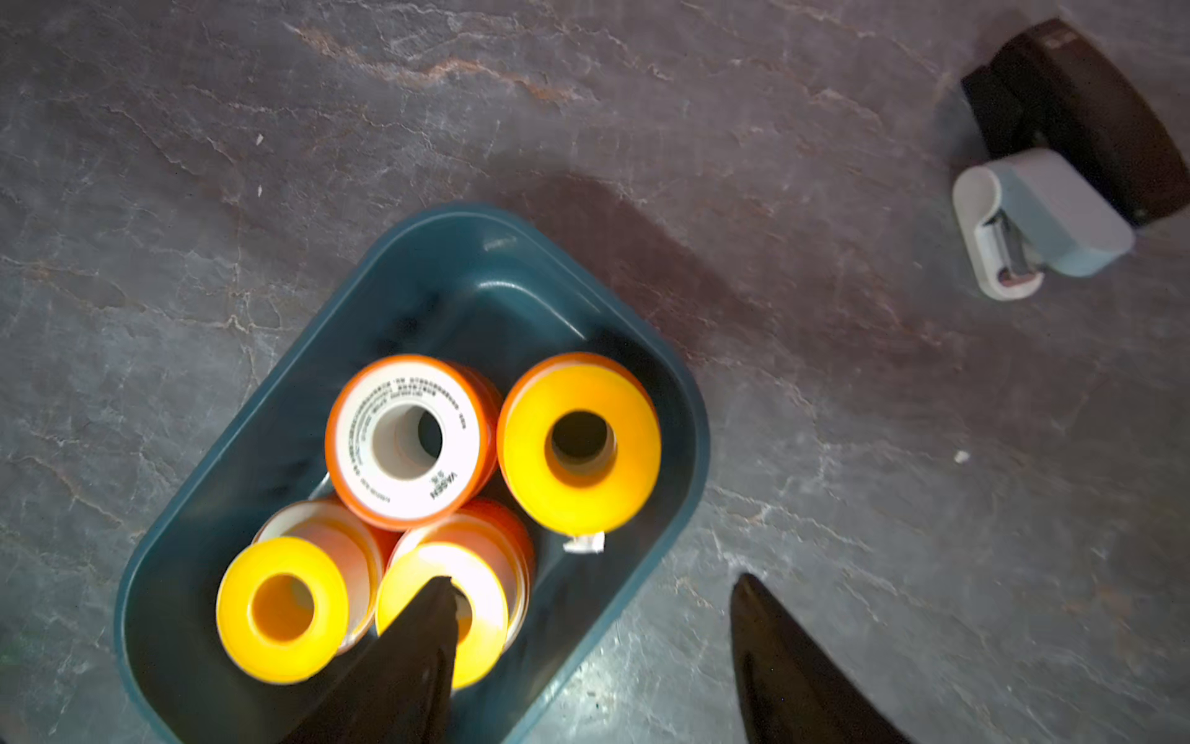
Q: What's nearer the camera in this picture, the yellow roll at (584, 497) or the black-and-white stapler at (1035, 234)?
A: the yellow roll
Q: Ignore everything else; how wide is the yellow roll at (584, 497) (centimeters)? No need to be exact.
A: 6 cm
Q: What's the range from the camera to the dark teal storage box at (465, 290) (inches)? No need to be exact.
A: 9 in
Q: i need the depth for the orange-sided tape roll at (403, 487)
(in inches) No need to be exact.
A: 7 in
